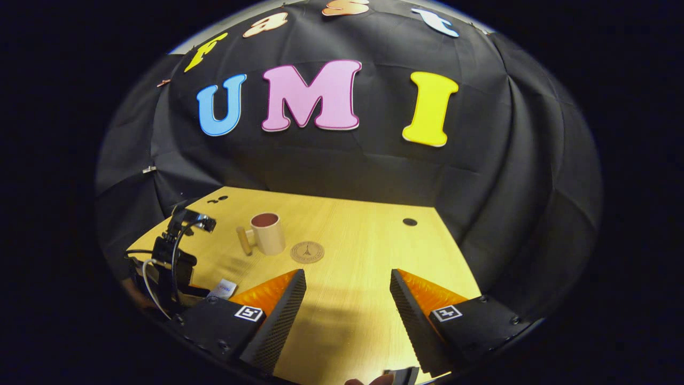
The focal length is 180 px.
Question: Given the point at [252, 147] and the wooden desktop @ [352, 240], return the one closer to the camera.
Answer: wooden desktop @ [352, 240]

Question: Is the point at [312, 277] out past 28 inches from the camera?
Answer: no

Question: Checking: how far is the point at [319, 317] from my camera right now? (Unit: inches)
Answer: 9.2

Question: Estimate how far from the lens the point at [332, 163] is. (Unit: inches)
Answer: 24.8

